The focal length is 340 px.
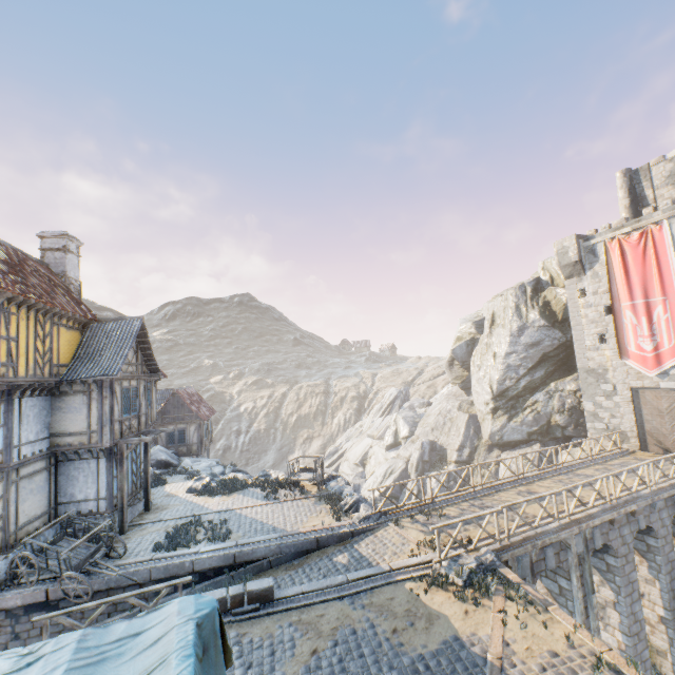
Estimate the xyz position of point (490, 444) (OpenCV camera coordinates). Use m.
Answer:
(14.26, 9.95, 31.36)

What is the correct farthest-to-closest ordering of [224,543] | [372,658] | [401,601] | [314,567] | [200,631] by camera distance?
[224,543] > [314,567] > [401,601] > [372,658] > [200,631]

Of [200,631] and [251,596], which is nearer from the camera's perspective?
[200,631]

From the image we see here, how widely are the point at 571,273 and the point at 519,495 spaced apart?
55.5 ft

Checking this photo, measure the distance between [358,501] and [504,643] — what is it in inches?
346

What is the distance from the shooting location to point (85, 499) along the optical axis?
14.9 meters

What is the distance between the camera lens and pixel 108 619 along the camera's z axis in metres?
11.7

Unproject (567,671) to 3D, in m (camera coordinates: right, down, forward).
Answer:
(4.73, 6.85, 6.92)

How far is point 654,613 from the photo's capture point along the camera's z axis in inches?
599

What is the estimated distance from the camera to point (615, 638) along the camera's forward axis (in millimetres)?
14016

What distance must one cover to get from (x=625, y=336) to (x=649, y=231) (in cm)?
642

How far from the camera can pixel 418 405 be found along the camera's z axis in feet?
151

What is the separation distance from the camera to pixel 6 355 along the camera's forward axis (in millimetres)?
11453

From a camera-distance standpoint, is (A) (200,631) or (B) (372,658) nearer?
(A) (200,631)

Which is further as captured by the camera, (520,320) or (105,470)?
(520,320)

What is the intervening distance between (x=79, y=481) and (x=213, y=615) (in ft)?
45.9

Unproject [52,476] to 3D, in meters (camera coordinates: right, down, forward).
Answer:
(-12.24, 5.95, 14.48)

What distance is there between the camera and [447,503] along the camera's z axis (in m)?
15.2

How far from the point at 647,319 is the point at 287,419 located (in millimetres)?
53295

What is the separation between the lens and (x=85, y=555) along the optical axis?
38.6 feet

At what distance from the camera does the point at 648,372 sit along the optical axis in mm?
20297

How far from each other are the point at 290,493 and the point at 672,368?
75.2 ft

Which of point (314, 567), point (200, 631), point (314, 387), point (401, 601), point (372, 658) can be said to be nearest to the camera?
point (200, 631)
